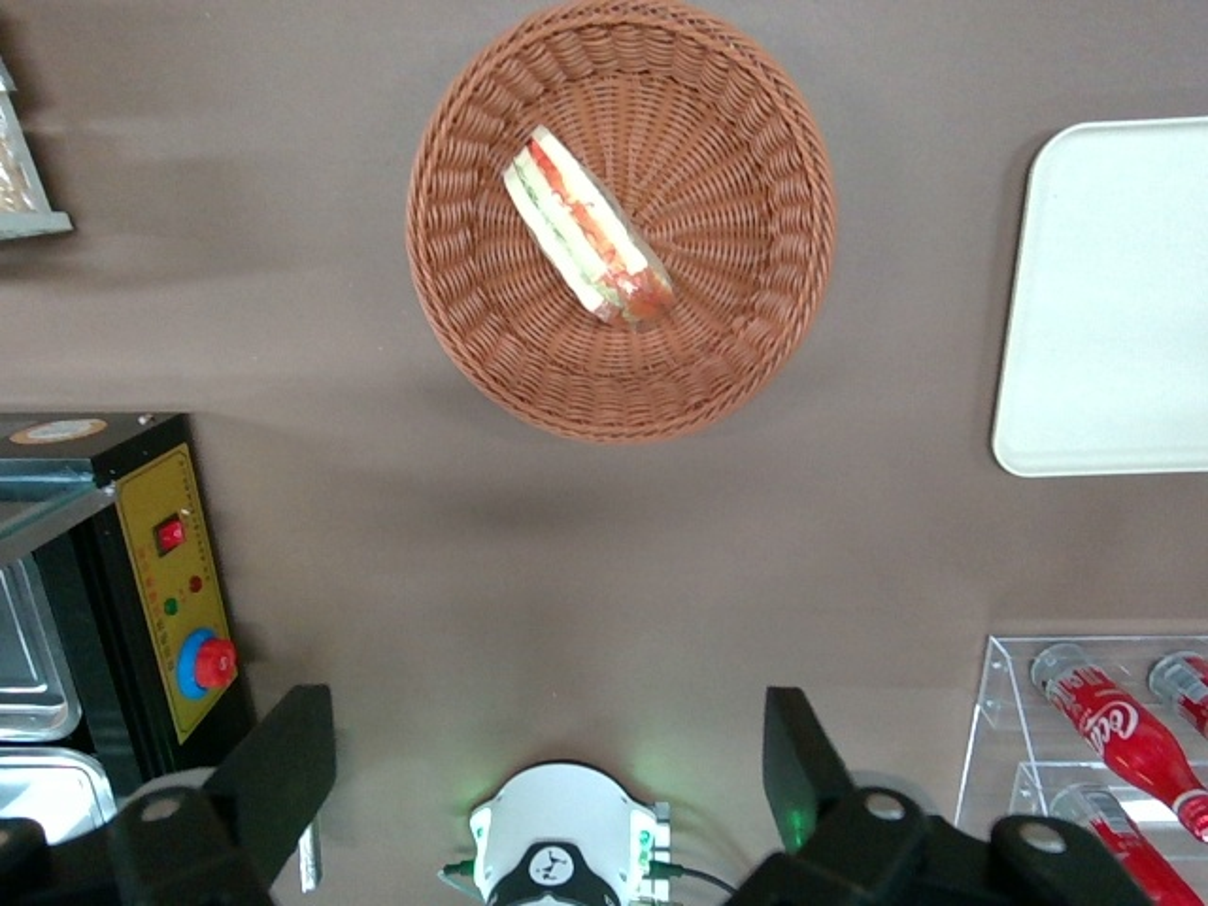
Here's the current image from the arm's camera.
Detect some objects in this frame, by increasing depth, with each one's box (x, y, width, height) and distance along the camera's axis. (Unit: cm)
1. wrapped sandwich: [504, 126, 170, 199]; 46.1 cm
2. brown wicker basket: [408, 0, 426, 444]; 51.7 cm
3. red soda bottle: [1031, 644, 177, 198]; 54.4 cm
4. white tray: [993, 117, 215, 361]; 57.2 cm
5. red soda bottle: [1049, 783, 155, 123]; 63.9 cm
6. clear plastic container: [955, 636, 253, 261]; 70.6 cm

